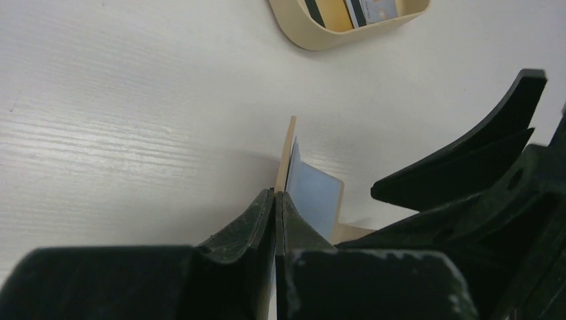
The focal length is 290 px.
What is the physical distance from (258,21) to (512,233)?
243 millimetres

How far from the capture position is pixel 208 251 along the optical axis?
0.07 meters

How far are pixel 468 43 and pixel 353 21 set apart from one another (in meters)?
0.24

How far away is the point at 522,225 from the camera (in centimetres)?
8.8

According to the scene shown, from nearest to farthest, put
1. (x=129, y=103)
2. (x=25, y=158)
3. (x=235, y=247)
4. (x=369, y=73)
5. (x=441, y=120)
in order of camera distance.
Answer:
1. (x=235, y=247)
2. (x=25, y=158)
3. (x=129, y=103)
4. (x=369, y=73)
5. (x=441, y=120)

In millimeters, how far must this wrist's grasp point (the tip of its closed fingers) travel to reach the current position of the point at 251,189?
95

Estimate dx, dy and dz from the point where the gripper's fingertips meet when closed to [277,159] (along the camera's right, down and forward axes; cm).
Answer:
(-0.4, -2.0, 10.5)

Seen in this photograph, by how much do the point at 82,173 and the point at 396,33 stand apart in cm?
34.8

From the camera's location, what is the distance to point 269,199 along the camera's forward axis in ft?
0.42

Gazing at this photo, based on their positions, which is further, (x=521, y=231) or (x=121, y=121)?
(x=121, y=121)

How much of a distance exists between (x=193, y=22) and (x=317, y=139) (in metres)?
0.14

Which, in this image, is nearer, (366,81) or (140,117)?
(140,117)

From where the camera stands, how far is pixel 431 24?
0.38 m

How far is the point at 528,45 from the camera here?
51.8cm

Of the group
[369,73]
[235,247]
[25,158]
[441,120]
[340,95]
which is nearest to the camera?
[235,247]

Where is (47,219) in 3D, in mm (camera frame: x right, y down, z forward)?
(-147, 34, 175)

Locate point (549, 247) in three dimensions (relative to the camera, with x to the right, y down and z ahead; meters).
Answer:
(0.077, 0.025, 0.084)

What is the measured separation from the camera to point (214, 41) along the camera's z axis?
0.24 meters

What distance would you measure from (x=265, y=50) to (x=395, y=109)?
0.548ft

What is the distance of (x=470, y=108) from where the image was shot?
1.341 feet

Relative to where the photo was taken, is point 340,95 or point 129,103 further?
point 340,95

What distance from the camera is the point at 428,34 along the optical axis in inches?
14.82

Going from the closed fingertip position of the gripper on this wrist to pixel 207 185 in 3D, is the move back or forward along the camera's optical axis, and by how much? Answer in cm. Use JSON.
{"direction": "forward", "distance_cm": 7.4}

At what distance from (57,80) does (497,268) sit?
0.25 metres

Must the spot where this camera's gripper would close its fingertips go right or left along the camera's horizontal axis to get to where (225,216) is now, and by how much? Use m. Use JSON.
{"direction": "left", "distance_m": 0.044}

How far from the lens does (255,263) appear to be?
71mm

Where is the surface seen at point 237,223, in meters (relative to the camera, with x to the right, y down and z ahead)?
(-0.017, 0.020, 0.097)
